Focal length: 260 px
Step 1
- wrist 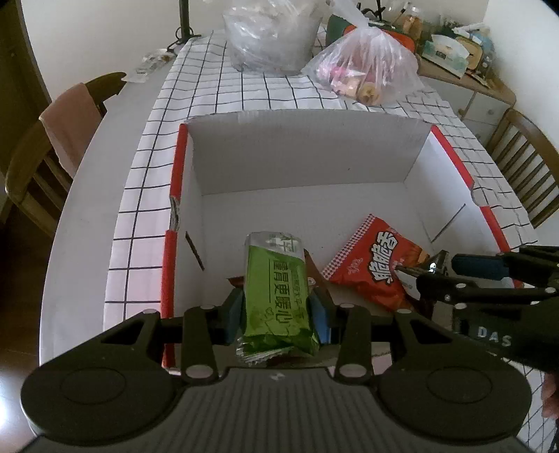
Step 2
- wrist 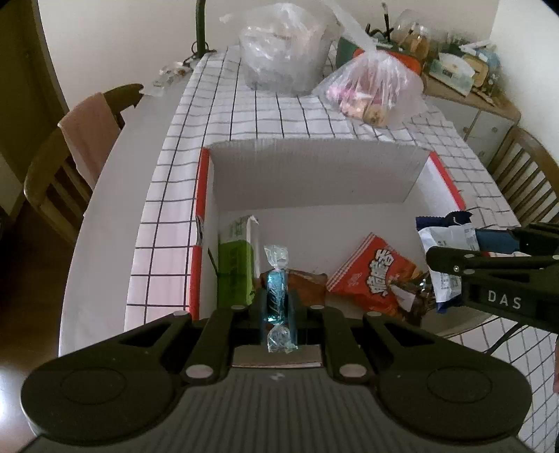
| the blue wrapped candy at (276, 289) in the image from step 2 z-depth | 136 mm |
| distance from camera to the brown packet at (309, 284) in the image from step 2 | 238 mm |
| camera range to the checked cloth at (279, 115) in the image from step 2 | 483 mm |
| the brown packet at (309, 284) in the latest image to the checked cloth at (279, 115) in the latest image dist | 373 mm |
